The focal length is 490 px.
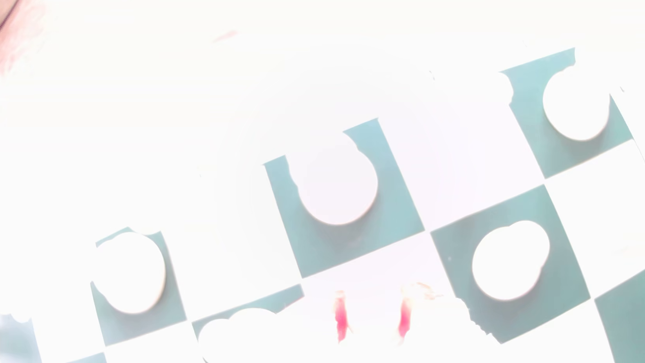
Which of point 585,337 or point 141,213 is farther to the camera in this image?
point 141,213

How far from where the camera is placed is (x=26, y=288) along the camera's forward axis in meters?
0.156

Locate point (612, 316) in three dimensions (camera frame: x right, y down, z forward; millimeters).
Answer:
(82, 38, 111)

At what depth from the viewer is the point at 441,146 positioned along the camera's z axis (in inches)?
5.40

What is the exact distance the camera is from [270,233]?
5.52 inches

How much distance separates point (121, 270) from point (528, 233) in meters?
0.117

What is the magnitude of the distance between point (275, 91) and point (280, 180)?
3.1 cm

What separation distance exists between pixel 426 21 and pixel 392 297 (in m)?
0.090

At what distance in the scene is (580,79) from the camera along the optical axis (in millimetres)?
120

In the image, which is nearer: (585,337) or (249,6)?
(585,337)

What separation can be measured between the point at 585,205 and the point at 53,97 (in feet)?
0.697

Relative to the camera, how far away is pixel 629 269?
11.4 cm

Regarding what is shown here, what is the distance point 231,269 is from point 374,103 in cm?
6.6

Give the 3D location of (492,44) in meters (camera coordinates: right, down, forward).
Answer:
(0.055, -0.045, 0.144)

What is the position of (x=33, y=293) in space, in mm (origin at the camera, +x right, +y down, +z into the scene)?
(-119, 43, 154)

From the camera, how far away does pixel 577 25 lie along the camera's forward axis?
14.0cm

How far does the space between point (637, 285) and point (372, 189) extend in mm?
86

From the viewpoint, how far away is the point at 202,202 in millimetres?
148

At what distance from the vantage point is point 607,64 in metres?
0.134

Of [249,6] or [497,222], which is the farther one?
[249,6]

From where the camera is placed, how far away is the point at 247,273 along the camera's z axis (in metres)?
0.138
